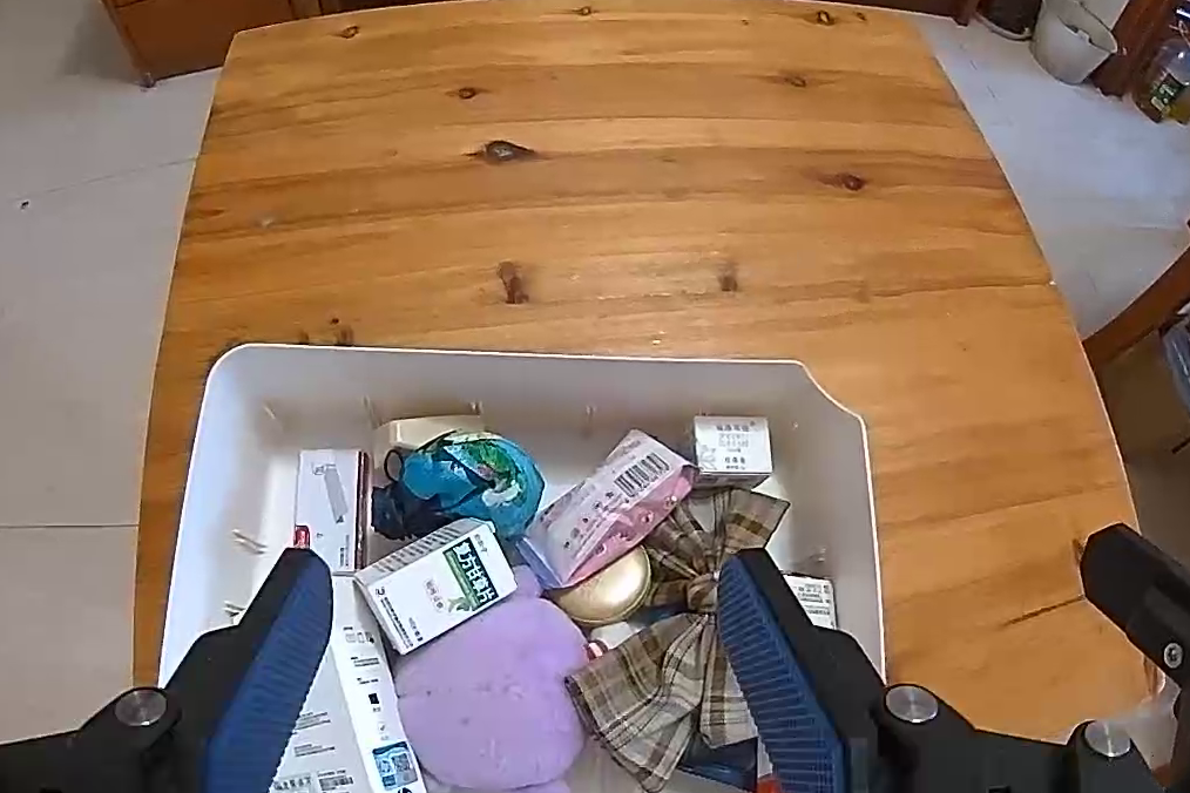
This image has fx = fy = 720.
To set a cup down as far from the white plastic bin at 235,485 as possible, which side of the image should it go on, right or left?
=> right
If the plaid fabric bow is dragged toward the purple plush toy, which side of the plaid fabric bow trails, right or left?
=> right
